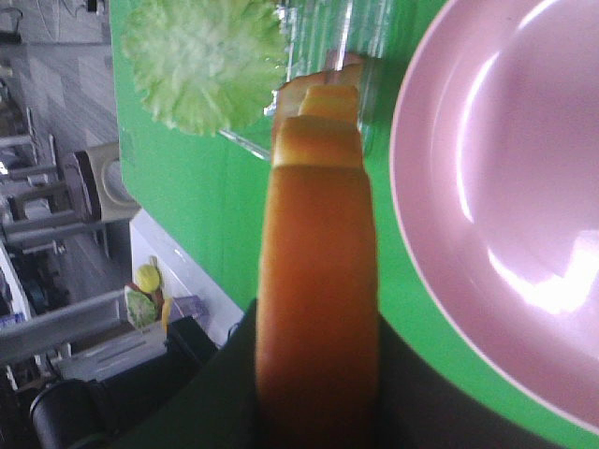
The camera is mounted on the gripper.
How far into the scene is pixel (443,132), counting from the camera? I'd estimate 24.8 cm.
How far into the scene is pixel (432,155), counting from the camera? I'd estimate 25.3 cm.
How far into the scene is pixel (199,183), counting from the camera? I'd estimate 51.3 cm.
